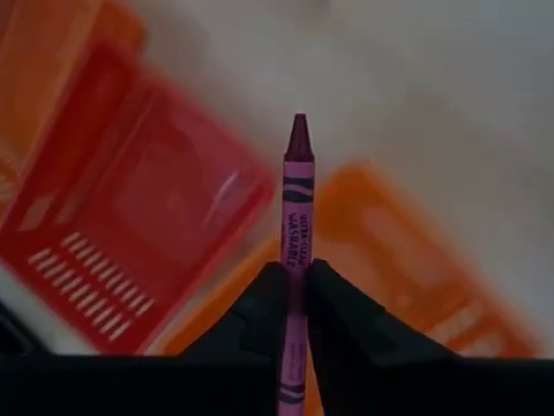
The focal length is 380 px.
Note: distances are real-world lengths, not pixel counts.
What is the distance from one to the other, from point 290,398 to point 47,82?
10.02 inches

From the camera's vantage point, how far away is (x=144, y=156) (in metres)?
0.235

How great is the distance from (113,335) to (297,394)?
16.8 cm

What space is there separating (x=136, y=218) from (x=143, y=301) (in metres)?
0.056

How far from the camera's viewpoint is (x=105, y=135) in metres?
0.229

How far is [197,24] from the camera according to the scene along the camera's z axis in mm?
212

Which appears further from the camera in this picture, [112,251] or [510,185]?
[112,251]

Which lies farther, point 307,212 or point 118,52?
point 118,52

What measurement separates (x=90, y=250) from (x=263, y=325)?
0.732 ft

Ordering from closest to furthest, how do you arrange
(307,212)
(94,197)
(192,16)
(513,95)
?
(307,212) < (513,95) < (192,16) < (94,197)

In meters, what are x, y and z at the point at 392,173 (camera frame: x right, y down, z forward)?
(0.061, -0.018, 0.202)

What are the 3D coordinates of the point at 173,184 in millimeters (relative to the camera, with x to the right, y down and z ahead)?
(-65, -15, 233)

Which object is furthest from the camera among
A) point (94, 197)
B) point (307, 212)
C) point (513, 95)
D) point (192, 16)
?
point (94, 197)

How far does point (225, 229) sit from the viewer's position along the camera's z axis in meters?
0.230

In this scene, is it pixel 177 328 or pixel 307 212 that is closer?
pixel 307 212

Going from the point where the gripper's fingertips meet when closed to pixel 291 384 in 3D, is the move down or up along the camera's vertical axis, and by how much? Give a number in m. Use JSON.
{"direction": "down", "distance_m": 0.027}

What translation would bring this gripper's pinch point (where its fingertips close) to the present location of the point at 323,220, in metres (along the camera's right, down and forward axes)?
(0.020, -0.012, 0.107)

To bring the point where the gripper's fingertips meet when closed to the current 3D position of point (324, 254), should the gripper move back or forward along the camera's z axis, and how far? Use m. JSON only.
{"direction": "forward", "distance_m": 0.111}

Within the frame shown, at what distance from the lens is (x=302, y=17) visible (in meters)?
0.196

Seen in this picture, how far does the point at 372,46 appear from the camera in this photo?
0.626 feet

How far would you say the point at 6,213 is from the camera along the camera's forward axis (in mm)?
206

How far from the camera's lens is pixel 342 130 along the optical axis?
0.204 meters

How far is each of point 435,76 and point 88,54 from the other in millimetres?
170

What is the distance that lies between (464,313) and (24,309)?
33.2 centimetres

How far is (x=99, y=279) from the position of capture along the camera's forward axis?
24.3cm

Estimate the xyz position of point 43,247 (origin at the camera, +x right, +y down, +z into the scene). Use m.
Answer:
(-0.150, 0.026, 0.233)

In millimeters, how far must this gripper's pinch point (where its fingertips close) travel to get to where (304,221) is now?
21
